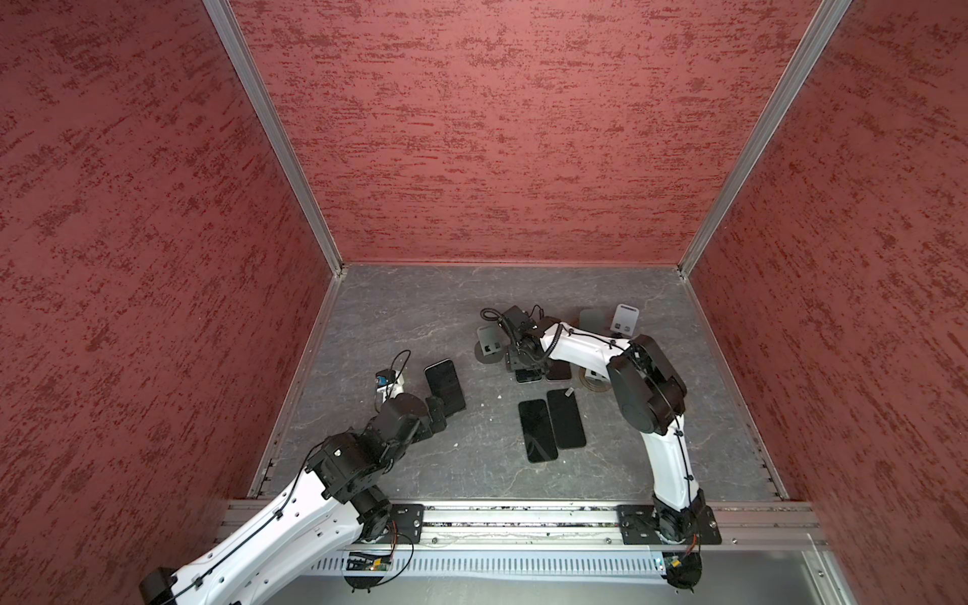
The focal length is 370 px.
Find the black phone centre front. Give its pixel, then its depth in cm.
(566, 415), 90.3 cm
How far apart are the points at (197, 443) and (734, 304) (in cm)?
130.8
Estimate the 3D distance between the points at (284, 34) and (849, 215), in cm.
118.1
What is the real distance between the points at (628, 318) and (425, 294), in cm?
61.0
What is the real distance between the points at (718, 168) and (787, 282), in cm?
35.5
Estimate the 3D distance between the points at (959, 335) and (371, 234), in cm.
127.9
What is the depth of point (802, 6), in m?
0.72
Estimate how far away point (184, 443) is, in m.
0.66
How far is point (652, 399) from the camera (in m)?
0.55
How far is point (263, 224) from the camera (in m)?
0.88
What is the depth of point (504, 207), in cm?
108.4
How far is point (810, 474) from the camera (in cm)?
78.1
